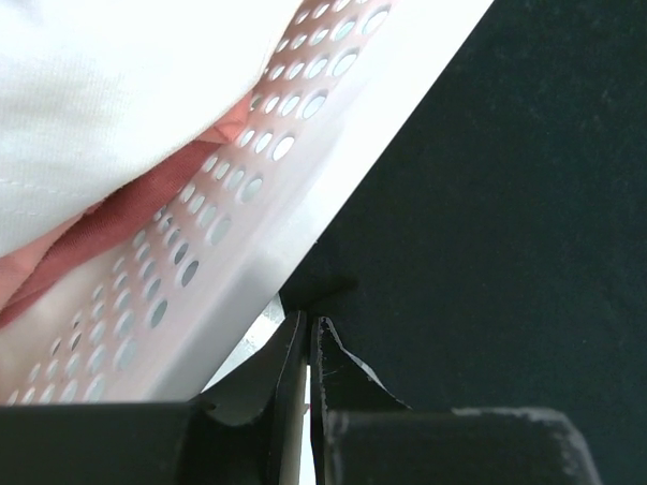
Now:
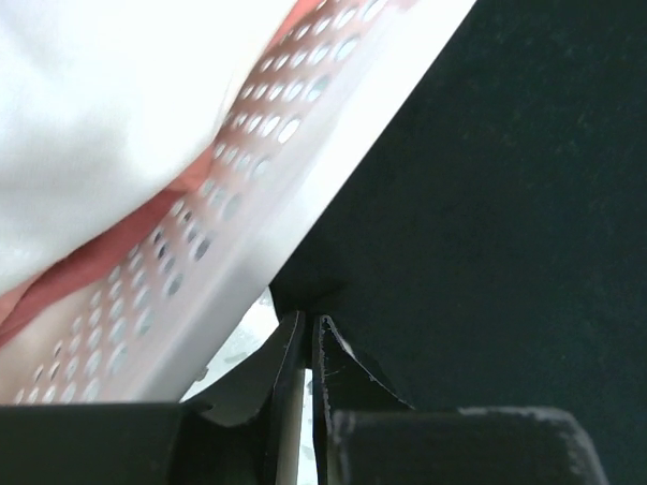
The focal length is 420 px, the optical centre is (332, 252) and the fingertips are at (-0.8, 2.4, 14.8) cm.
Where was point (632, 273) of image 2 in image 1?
out of view
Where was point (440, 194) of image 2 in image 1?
[466, 167]
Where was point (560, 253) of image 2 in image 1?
[583, 232]
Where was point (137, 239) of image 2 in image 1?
[167, 197]
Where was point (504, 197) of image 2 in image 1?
[530, 172]
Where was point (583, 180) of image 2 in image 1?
[606, 157]
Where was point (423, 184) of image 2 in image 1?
[450, 156]
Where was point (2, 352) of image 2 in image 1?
[18, 323]
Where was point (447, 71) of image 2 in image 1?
[478, 38]
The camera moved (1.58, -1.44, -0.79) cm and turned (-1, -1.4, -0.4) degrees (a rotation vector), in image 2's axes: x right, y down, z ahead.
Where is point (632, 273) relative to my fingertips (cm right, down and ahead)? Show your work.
Match in image 1: out of view, so can't triangulate
Estimated depth ≈ 25.0 cm
Right of the camera ≈ 18.2 cm
Down from the camera ≈ 1.2 cm
From the fingertips = (right, down, depth) - fingertips = (18.2, 1.2, 25.0) - (-0.8, 2.4, 14.8) = (19.0, -1.2, 10.2) cm
Between the fingers? no
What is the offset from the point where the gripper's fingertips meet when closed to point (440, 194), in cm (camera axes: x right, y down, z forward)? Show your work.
Match in image 1: (466, 167)
Lens distortion: small
Corrected for the turn = (466, 167) rotated by (1, 1.4, 0.4) degrees = (479, 160)
Shift in x = 479 - 440 = 39 px
Pixels from centre = 479 - 332 = 147 px
Depth = (focal length · move right - pixels from centre · move ahead) / shift = (420 · 1.58 - 147 · (-0.79)) / 39 = (663.6 - (-116.13)) / 39 = 779.73 / 39 = 20.0 cm
Right of the camera = (x - centre x) · depth / focal length = (440 - 332) · 20.0 / 420 = 5.1 cm
Down from the camera = (y - centre y) · depth / focal length = (194 - 252) · 20.0 / 420 = -2.8 cm
From the fingertips = (right, down, depth) - fingertips = (5.1, -2.8, 20.0) - (-0.8, 2.4, 14.8) = (5.9, -5.2, 5.2) cm
Between the fingers? no
